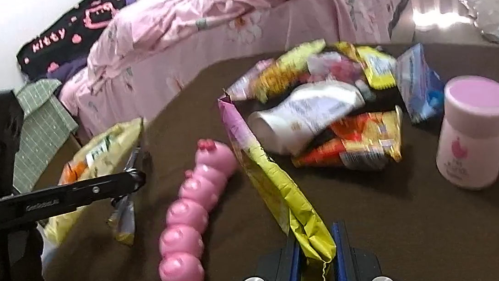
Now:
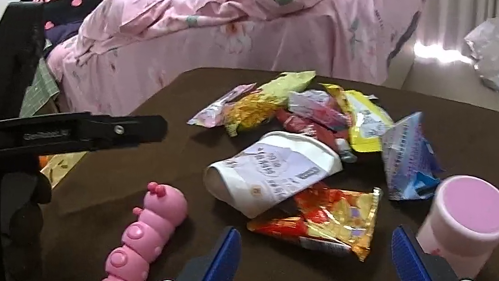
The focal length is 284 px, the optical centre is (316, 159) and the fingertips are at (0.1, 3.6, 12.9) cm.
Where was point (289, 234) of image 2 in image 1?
[330, 154]
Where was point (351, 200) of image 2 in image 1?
[377, 119]
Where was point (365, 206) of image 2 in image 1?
[390, 122]
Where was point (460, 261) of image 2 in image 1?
[479, 144]
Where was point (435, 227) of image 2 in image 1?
[449, 118]
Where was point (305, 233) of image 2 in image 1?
[343, 149]
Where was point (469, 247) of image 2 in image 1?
[480, 124]
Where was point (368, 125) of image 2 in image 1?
[379, 66]
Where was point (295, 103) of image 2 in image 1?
[313, 65]
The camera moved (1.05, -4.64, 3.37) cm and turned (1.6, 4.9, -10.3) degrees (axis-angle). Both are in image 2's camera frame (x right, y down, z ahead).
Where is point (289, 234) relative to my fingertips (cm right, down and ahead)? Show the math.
Same point in image 1: (330, 154)
Lens distortion: small
Corrected for the turn = (330, 154) rotated by (-1.6, -4.9, 10.3) degrees = (306, 162)
Disparity in y = 162 - 234 = -72 px
Pixels from centre = 162 - 159 = 3 px
Depth = (focal length * move down - pixels from centre * move ahead) / disparity = (284 * (-4.64) - 3 * 3.37) / (-72) = (-1317.76 - 10.11) / (-72) = -1327.87 / (-72) = 18.4 cm
Right of the camera = (x - centre x) * depth / focal length = (289 - 316) * 18.4 / 284 = -1.7 cm
Down from the camera = (y - centre y) * depth / focal length = (234 - 159) * 18.4 / 284 = 4.9 cm
From the fingertips = (right, down, depth) - fingertips = (-1.7, 4.9, 18.4) - (0.1, 3.6, 12.9) = (-1.8, 1.3, 5.5) cm
Would the fingertips close on that exact spot? no
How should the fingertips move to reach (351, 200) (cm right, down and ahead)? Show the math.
Same point in image 1: (377, 119)
Lens distortion: small
Corrected for the turn = (377, 119) rotated by (-1.6, -4.9, 10.3) degrees = (357, 137)
Disparity in y = 137 - 200 = -63 px
Pixels from centre = 137 - 159 = -22 px
Depth = (focal length * move down - pixels from centre * move ahead) / disparity = (284 * (-4.64) - (-22) * 3.37) / (-63) = (-1317.76 - (-74.14)) / (-63) = -1243.62 / (-63) = 19.7 cm
Right of the camera = (x - centre x) * depth / focal length = (351 - 316) * 19.7 / 284 = 2.4 cm
Down from the camera = (y - centre y) * depth / focal length = (200 - 159) * 19.7 / 284 = 2.8 cm
From the fingertips = (right, down, depth) - fingertips = (2.4, 2.8, 19.7) - (0.1, 3.6, 12.9) = (2.3, -0.8, 6.8) cm
Would the fingertips close on that exact spot? no
